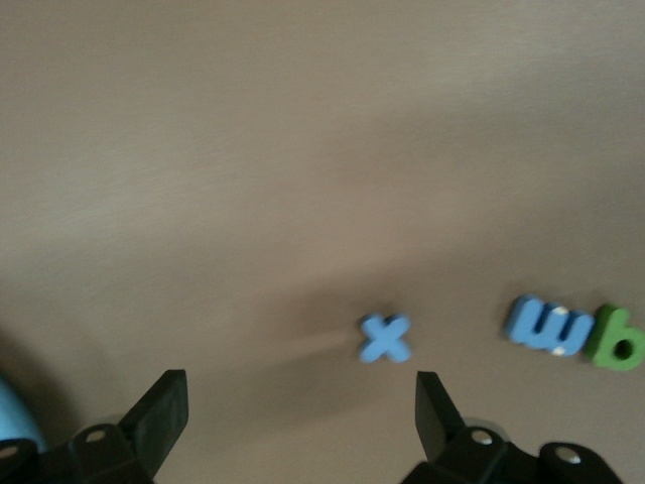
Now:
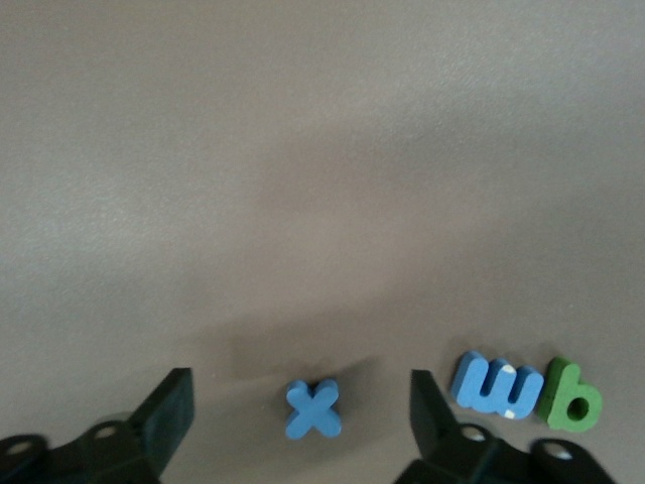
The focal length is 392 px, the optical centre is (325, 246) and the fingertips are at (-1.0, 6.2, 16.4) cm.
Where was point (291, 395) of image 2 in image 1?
[366, 325]
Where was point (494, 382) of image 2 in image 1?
[546, 322]
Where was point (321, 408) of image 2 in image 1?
[393, 336]
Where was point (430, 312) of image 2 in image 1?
[491, 258]
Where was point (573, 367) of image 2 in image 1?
[622, 312]
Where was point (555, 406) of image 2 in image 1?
[602, 347]
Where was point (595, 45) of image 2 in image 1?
out of view
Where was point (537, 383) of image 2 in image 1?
[587, 325]
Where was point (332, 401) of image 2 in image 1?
[404, 330]
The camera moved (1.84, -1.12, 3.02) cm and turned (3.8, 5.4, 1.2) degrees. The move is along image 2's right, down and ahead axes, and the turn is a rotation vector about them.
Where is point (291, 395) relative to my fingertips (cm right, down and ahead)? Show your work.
Same point in image 1: (366, 325)
Lens distortion: small
With the camera's turn undone = (366, 325) rotated by (-3.8, -5.4, -1.2) degrees = (331, 351)
Parallax in y = 351 - 395 = -44 px
Pixels from centre = 351 - 246 = 105 px
Depth = (focal length * move down - pixels from centre * move ahead) / parallax = (392 * (-1.12) - 105 * 3.02) / (-44) = (-439.04 - 317.1) / (-44) = -756.14 / (-44) = 17.2 cm
Right of the camera = (x - centre x) * depth / focal length = (291 - 325) * 17.2 / 392 = -1.5 cm
Down from the camera = (y - centre y) * depth / focal length = (395 - 246) * 17.2 / 392 = 6.5 cm
Offset = (right, down, depth) - fingertips = (-1.5, 6.5, 17.2) - (-1.0, 6.2, 16.4) = (-0.5, 0.3, 0.8) cm
Between the fingers? maybe
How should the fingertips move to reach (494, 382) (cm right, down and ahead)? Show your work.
Same point in image 1: (546, 322)
Lens distortion: small
With the camera's turn undone = (546, 322) rotated by (-3.8, -5.4, -1.2) degrees = (504, 341)
Parallax in y = 341 - 382 = -41 px
Pixels from centre = 341 - 246 = 95 px
Depth = (focal length * move down - pixels from centre * move ahead) / parallax = (392 * (-1.12) - 95 * 3.02) / (-41) = (-439.04 - 286.9) / (-41) = -725.94 / (-41) = 17.7 cm
Right of the camera = (x - centre x) * depth / focal length = (494 - 325) * 17.7 / 392 = 7.6 cm
Down from the camera = (y - centre y) * depth / focal length = (382 - 246) * 17.7 / 392 = 6.1 cm
Offset = (right, down, depth) - fingertips = (7.6, 6.1, 17.7) - (-1.0, 6.2, 16.4) = (8.6, -0.1, 1.3) cm
Between the fingers? no
